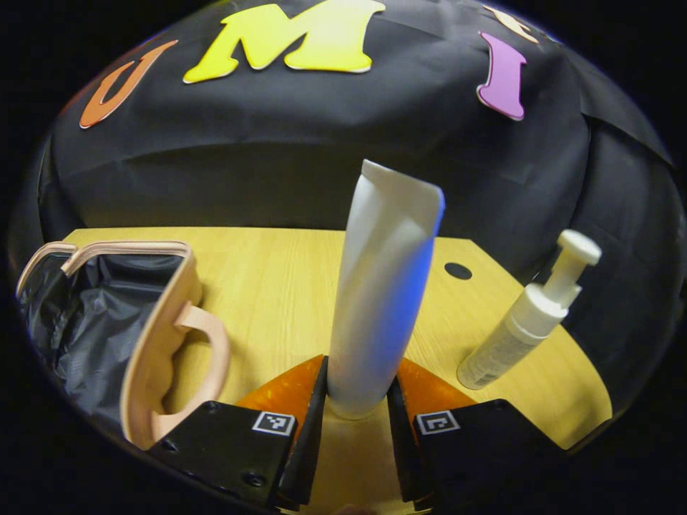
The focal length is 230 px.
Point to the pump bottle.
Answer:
(524, 322)

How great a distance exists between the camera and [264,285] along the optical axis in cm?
27.0

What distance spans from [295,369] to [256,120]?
1.237 feet

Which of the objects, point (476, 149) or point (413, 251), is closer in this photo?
point (413, 251)

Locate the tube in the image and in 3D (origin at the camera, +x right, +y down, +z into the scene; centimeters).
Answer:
(381, 286), at (1.2, 1.0, 7.0)

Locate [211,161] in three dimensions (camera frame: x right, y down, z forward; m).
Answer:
(-0.229, -0.185, 0.307)

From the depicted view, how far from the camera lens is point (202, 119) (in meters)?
0.26

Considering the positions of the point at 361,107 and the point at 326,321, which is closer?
the point at 326,321

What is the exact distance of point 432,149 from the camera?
0.35 metres

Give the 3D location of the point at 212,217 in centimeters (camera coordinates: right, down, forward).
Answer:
(-25.0, -8.5, 37.6)

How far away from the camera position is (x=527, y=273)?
0.54 metres

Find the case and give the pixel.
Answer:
(119,322)

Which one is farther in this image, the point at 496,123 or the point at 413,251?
the point at 496,123

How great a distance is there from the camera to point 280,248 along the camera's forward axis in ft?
1.16

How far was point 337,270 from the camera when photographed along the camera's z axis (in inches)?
12.40

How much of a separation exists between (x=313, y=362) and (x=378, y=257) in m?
0.10

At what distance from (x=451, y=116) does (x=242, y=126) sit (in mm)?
365

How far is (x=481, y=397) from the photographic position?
0.15 m

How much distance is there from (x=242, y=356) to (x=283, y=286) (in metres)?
0.12

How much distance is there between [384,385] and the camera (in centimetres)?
9.4

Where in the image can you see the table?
[277, 279]
